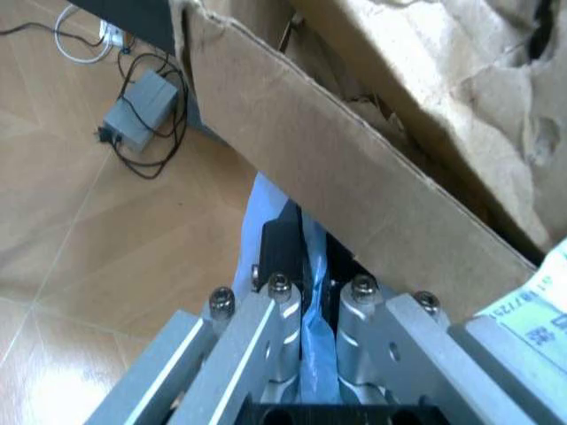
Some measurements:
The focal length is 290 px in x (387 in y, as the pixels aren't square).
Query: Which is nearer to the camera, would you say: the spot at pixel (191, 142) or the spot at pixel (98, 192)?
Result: spot at pixel (98, 192)
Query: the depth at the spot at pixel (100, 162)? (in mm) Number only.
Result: 913
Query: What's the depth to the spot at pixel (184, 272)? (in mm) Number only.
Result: 885
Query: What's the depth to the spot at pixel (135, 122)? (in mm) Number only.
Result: 962
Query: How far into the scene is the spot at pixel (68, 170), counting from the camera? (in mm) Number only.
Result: 869
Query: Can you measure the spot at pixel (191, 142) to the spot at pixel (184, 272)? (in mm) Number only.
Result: 378
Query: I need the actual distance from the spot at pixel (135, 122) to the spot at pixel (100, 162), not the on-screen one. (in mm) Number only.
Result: 146
